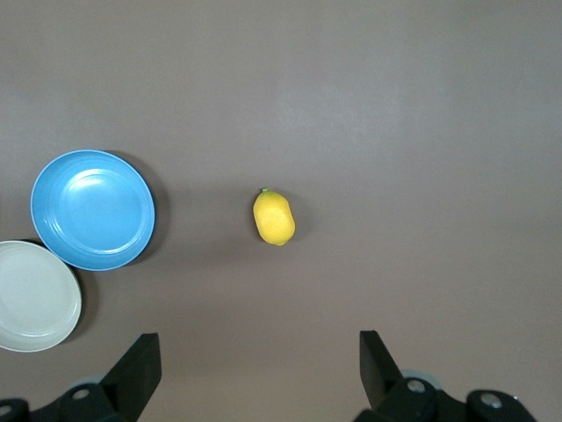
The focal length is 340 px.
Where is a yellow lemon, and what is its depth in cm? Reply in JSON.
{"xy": [273, 217], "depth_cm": 51.1}
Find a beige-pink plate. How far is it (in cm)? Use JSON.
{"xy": [35, 295], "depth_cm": 58.7}
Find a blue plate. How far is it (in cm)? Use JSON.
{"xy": [91, 209], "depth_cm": 56.1}
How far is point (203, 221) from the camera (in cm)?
57.3
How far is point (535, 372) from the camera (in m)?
0.62
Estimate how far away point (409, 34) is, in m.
0.52
